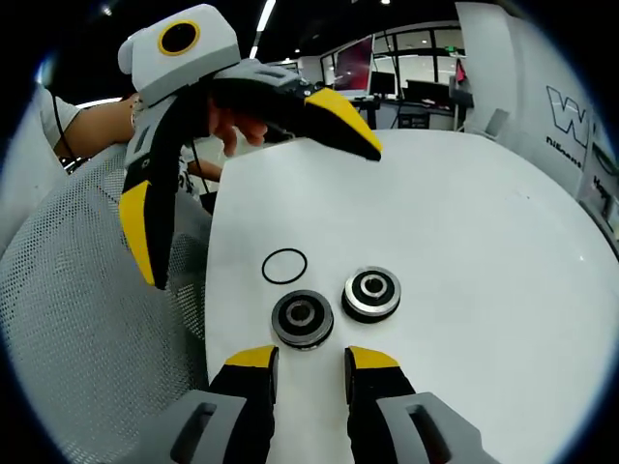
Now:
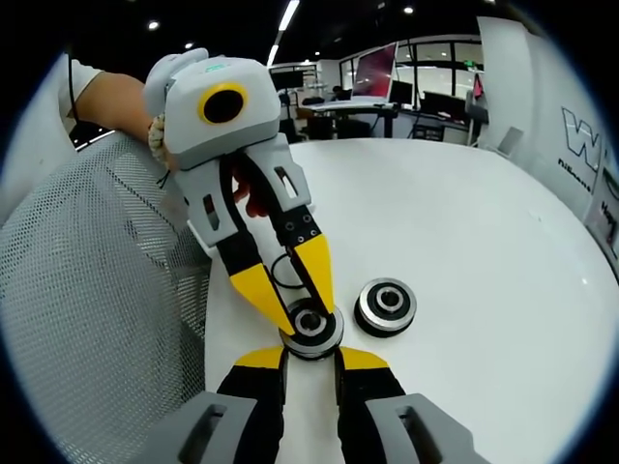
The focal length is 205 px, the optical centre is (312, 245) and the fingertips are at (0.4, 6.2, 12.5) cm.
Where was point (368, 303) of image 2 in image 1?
[354, 291]
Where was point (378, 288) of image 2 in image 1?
[362, 276]
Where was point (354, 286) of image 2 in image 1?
[339, 276]
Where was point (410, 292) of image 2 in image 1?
[394, 278]
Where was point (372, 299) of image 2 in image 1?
[357, 287]
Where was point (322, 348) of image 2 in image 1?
[314, 336]
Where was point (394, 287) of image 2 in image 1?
[377, 274]
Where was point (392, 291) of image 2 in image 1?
[375, 278]
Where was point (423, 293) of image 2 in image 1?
[408, 278]
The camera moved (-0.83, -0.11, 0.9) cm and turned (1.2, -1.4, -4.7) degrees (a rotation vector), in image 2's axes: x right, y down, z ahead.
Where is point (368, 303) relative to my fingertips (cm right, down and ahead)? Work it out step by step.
Match in image 1: (354, 291)
Lens distortion: too large to triangulate
Depth ≈ 13.2 cm
Right of the camera ≈ 3.9 cm
Down from the camera ≈ 3.9 cm
From the fingertips = (right, down, depth) - fingertips = (3.9, 3.9, 13.2) - (0.4, 6.2, 12.5) = (3.5, -2.3, 0.7) cm
Would closing now pinch that exact spot? no
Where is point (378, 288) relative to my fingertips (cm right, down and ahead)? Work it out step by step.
Match in image 1: (362, 276)
Lens distortion: too large to triangulate
Depth ≈ 13.9 cm
Right of the camera ≈ 4.8 cm
Down from the camera ≈ 3.1 cm
From the fingertips = (right, down, depth) - fingertips = (4.8, 3.1, 13.9) - (0.4, 6.2, 12.5) = (4.4, -3.1, 1.4) cm
Would closing now pinch that exact spot? no
